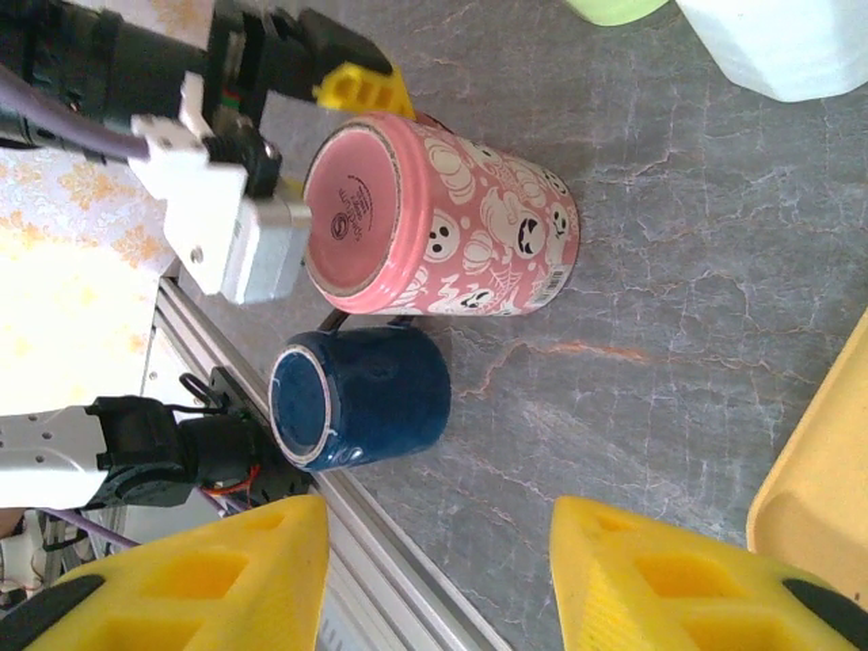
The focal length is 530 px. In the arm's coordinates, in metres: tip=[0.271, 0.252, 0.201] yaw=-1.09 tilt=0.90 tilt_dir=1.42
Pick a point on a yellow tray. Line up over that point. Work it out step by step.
Yellow tray: pixel (809, 509)
Going straight down, the gripper lands at: (749, 412)
Offset right in the picture ≈ 0.020 m
Offset up in the picture ≈ -0.034 m
Picture right, in the arm's axes = (cos(yaw), sin(yaw)) = (cos(-1.09), sin(-1.09)) = (0.462, -0.887)
Picture up, in the arm's axes = (-sin(yaw), cos(yaw)) = (0.887, 0.462)
Move = offset right · picture right + offset up · picture up = 0.020 · (0.462, -0.887) + (-0.034) · (0.887, 0.462) = (-0.021, -0.033) m
Goal = tip + move = (0.271, 0.252) + (-0.021, -0.033) = (0.250, 0.219) m
Distance to move = √((-0.021)² + (-0.033)²) = 0.039 m
Lined up already (within 0.02 m)? 0.039 ≥ 0.02, so no
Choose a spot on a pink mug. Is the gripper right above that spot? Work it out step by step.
Pink mug: pixel (436, 223)
Going straight down, the gripper lands at: (749, 412)
Offset right in the picture ≈ -0.083 m
Offset up in the picture ≈ 0.077 m
Picture right, in the arm's axes = (cos(yaw), sin(yaw)) = (cos(-1.09), sin(-1.09)) = (0.462, -0.887)
Picture up, in the arm's axes = (-sin(yaw), cos(yaw)) = (0.887, 0.462)
Move = offset right · picture right + offset up · picture up = -0.083 · (0.462, -0.887) + 0.077 · (0.887, 0.462) = (0.030, 0.109) m
Goal = tip + move = (0.271, 0.252) + (0.030, 0.109) = (0.301, 0.361) m
Distance to move = √(0.030² + 0.109²) = 0.113 m
Lined up (within 0.02 m)? 0.113 ≥ 0.02, so no
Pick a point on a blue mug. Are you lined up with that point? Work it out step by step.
Blue mug: pixel (357, 396)
Going straight down, the gripper lands at: (749, 412)
Offset right in the picture ≈ -0.177 m
Offset up in the picture ≈ -0.001 m
Picture right, in the arm's axes = (cos(yaw), sin(yaw)) = (cos(-1.09), sin(-1.09)) = (0.462, -0.887)
Picture up, in the arm's axes = (-sin(yaw), cos(yaw)) = (0.887, 0.462)
Move = offset right · picture right + offset up · picture up = -0.177 · (0.462, -0.887) + (-0.001) · (0.887, 0.462) = (-0.083, 0.157) m
Goal = tip + move = (0.271, 0.252) + (-0.083, 0.157) = (0.188, 0.409) m
Distance to move = √((-0.083)² + 0.157²) = 0.178 m
Lined up (within 0.02 m)? 0.178 ≥ 0.02, so no
